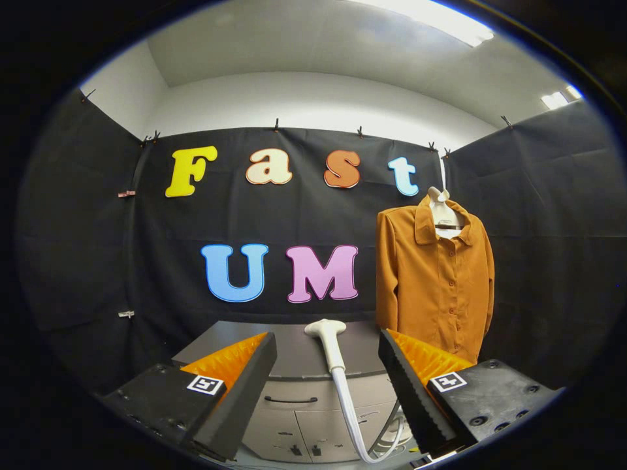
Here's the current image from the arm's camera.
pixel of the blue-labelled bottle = blue-labelled bottle not found
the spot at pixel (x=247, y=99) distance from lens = 1.13m
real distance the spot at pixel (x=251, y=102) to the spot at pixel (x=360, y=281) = 1.47m
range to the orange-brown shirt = 0.51m
